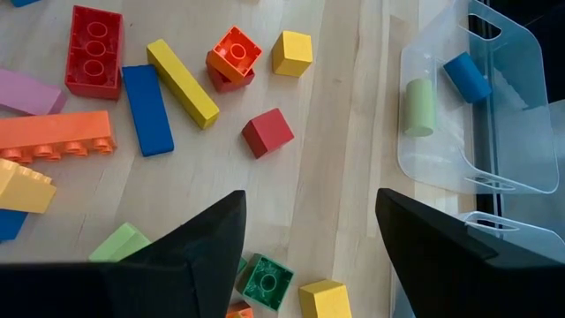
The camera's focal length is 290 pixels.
If this photo were mirrored horizontally, would the red cube near (267, 132) appear to the left or right of the long yellow bar near (182, 83)? Answer: Left
For someone looking through this camera's viewfinder, is the blue block near (467, 77) on their right or left? Answer: Right
Scanning the picture left to right like English text, which would you reach first, the red cube near (267, 132) or the blue bar near (146, 109)? Answer: The blue bar
In standard image pixel coordinates, would the check x(the long yellow bar near (182, 83)) < x(the pale green cylinder near (420, 107)) pass? Answer: Yes
On a slide of this picture viewed from its printed side, which way from the blue bar near (146, 109) is the blue block near (467, 77), right or left? Answer: Right
